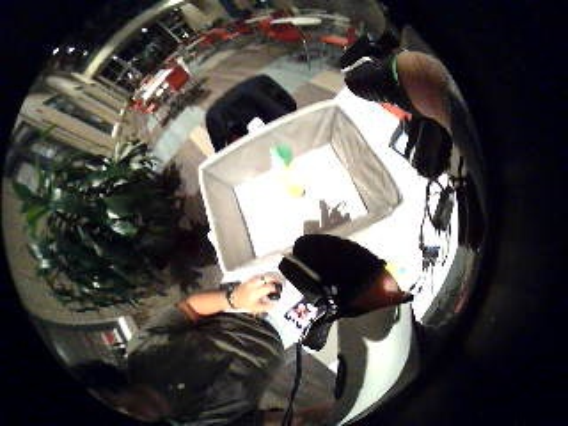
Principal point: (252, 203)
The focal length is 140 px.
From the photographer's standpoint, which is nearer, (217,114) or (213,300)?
(213,300)

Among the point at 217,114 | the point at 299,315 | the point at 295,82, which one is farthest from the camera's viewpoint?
the point at 295,82

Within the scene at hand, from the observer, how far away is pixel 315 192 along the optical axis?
34.9cm

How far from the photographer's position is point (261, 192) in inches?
15.75

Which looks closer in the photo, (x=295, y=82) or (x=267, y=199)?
(x=267, y=199)

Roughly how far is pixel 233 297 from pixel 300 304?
177mm

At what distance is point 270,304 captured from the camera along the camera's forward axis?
28.2 cm

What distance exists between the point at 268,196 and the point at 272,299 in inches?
10.62

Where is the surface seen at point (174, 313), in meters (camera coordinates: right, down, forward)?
(-0.258, 0.368, 0.340)

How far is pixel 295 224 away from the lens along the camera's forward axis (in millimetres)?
352

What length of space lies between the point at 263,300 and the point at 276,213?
0.229 m

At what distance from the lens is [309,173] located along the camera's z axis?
0.362 m

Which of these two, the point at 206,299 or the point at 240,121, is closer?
the point at 206,299

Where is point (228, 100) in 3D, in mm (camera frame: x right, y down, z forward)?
(-98, -424, 474)

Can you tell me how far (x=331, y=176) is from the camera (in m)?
0.342

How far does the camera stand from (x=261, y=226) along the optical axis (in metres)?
0.382

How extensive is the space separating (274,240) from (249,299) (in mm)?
162

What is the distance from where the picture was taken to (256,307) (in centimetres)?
27.5

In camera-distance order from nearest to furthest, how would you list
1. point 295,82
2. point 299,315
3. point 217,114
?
point 299,315 → point 217,114 → point 295,82

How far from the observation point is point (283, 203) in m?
0.374

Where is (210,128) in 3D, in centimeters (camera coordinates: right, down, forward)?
(-18.5, -33.3, 54.9)

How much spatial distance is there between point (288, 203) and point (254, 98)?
43.6 cm

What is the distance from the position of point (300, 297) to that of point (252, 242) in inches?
7.78
